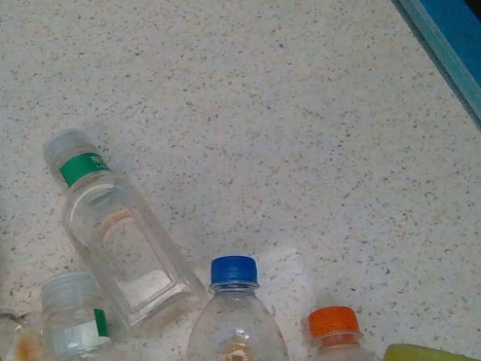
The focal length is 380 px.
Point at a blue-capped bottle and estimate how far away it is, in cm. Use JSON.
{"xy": [238, 359], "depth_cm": 21.1}
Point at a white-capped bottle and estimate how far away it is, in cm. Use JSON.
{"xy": [147, 281], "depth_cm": 23.2}
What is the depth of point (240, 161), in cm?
31.4
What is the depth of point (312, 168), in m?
0.304
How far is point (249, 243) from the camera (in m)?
0.289
